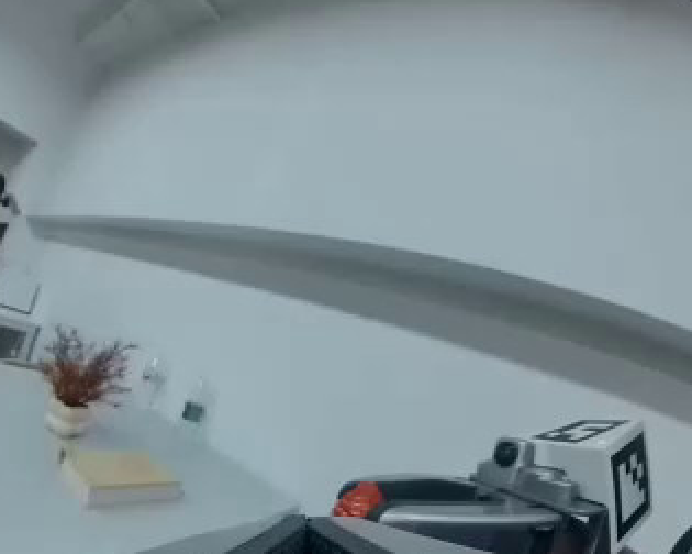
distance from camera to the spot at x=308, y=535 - 0.084 metres
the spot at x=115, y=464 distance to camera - 0.481 metres
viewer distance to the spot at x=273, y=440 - 0.895 metres
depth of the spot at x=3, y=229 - 2.518 metres
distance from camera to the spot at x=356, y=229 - 0.938 metres
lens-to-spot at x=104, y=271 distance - 1.548 metres
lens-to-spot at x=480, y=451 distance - 0.726 metres
